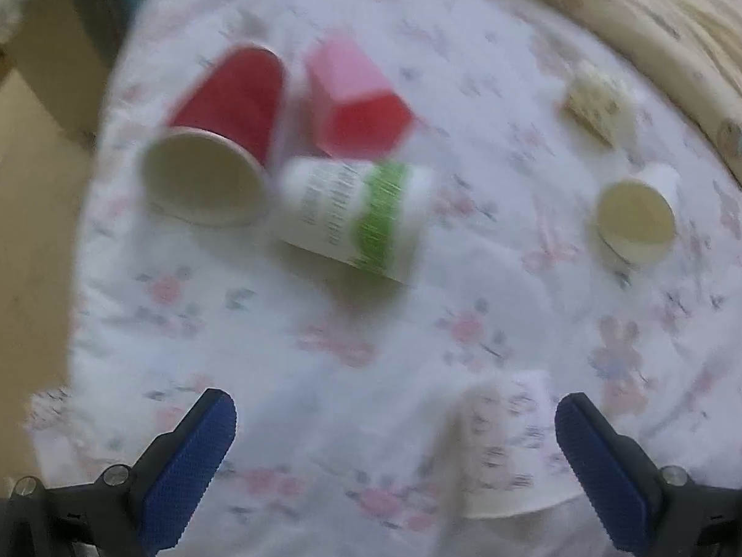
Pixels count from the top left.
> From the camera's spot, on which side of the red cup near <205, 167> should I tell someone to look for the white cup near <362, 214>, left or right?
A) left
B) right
B) right
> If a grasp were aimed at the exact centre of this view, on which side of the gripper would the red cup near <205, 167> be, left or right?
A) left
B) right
A) left
